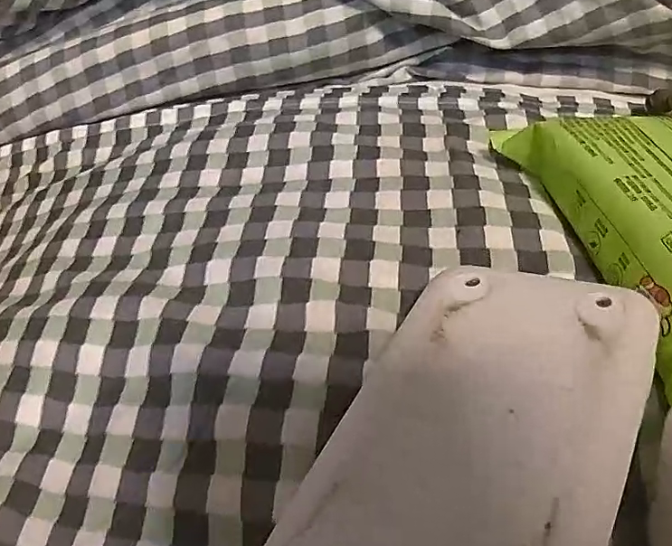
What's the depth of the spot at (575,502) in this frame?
I'd say 8.7 centimeters.
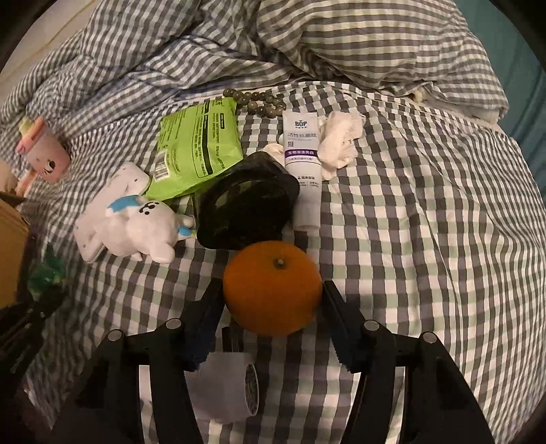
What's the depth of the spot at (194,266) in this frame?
I'd say 14.6 centimeters.
